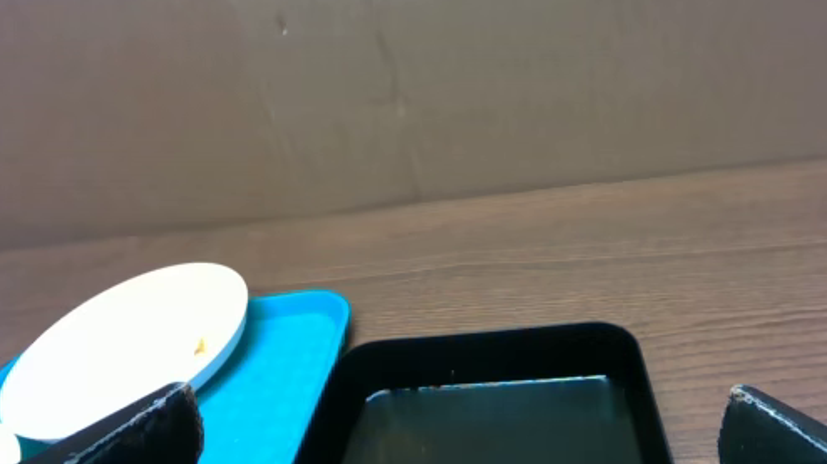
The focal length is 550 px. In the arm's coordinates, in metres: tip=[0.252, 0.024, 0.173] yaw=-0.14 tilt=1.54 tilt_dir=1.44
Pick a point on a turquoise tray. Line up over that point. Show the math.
Turquoise tray: at (287, 340)
Spot straight below the gripper: below the picture
Error right in the picture ≈ -0.178 m
Error up in the picture ≈ 0.279 m
Picture right, in the arm's axes = (cos(yaw), sin(yaw)) = (cos(-0.14), sin(-0.14)) = (0.990, -0.140)
Picture up, in the arm's axes = (-sin(yaw), cos(yaw)) = (0.140, 0.990)
Move = error right · picture right + error up · picture up = -0.178 · (0.990, -0.140) + 0.279 · (0.140, 0.990) = (-0.137, 0.301) m
Goal = tip + move = (0.252, 0.024) + (-0.137, 0.301) = (0.115, 0.325) m
Distance to move = √((-0.137)² + 0.301²) = 0.331 m
Lined up to begin with (within 0.02 m)? 0.331 ≥ 0.02, so no
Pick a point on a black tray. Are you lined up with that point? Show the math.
Black tray: at (496, 376)
Spot straight below the gripper: below the picture
Error right in the picture ≈ -0.008 m
Error up in the picture ≈ 0.202 m
Picture right, in the arm's axes = (cos(yaw), sin(yaw)) = (cos(-0.14), sin(-0.14)) = (0.990, -0.140)
Picture up, in the arm's axes = (-sin(yaw), cos(yaw)) = (0.140, 0.990)
Move = error right · picture right + error up · picture up = -0.008 · (0.990, -0.140) + 0.202 · (0.140, 0.990) = (0.020, 0.201) m
Goal = tip + move = (0.252, 0.024) + (0.020, 0.201) = (0.272, 0.225) m
Distance to move = √(0.020² + 0.201²) = 0.202 m
Lined up (within 0.02 m)? 0.202 ≥ 0.02, so no
